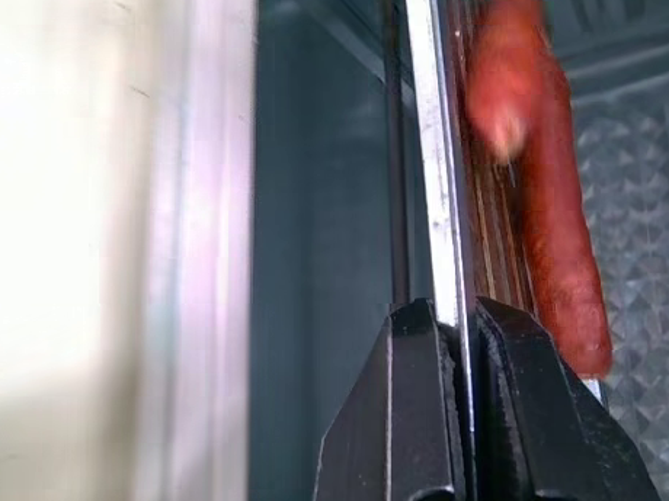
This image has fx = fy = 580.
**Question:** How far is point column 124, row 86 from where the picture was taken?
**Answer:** Depth: 178 millimeters.

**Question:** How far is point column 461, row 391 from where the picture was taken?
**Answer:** Depth: 75 millimeters.

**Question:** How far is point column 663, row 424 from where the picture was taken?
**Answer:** Depth: 256 millimeters.

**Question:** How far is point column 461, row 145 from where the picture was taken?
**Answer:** Depth: 93 millimeters.

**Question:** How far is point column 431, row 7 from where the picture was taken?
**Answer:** Depth: 98 millimeters.

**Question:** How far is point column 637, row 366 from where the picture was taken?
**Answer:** Depth: 263 millimeters.

